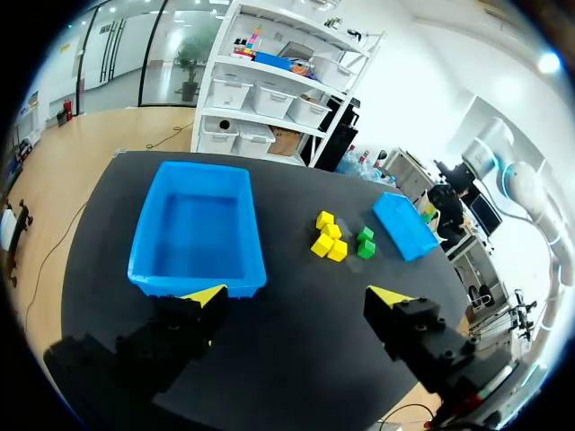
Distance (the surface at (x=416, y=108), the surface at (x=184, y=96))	137.0 in
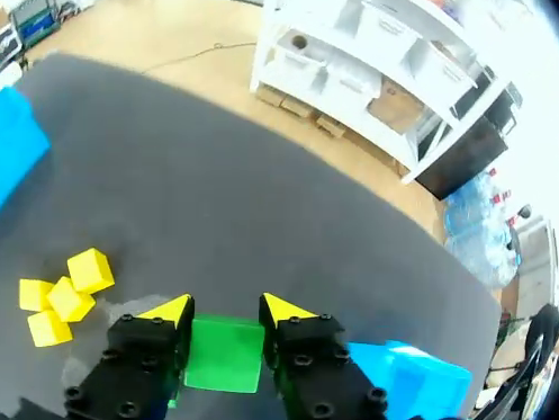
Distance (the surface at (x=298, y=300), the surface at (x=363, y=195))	5.7 in
